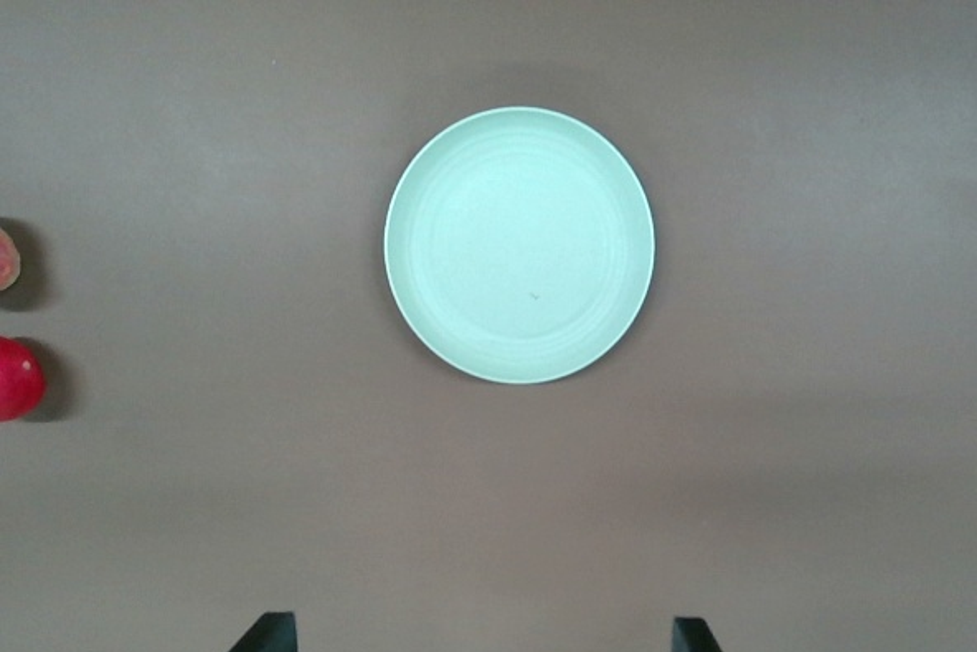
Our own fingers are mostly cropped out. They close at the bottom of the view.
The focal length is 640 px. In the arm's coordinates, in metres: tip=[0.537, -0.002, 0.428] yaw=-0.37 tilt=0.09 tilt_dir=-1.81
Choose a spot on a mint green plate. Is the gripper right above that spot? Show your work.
Mint green plate: at (519, 226)
Going straight down, the gripper lands at: (509, 372)
Offset right in the image ≈ 0.010 m
Offset up in the image ≈ 0.126 m
Image right, in the arm's axes = (cos(yaw), sin(yaw)) = (cos(-0.37), sin(-0.37)) = (0.932, -0.362)
Image up, in the arm's axes = (-sin(yaw), cos(yaw)) = (0.362, 0.932)
Move = offset right · image right + offset up · image up = 0.010 · (0.932, -0.362) + 0.126 · (0.362, 0.932) = (0.055, 0.114) m
New position = tip + move = (0.537, -0.002) + (0.055, 0.114) = (0.592, 0.112) m
Distance to move = √(0.055² + 0.114²) = 0.127 m
Lined up (within 0.02 m)? 0.127 ≥ 0.02, so no
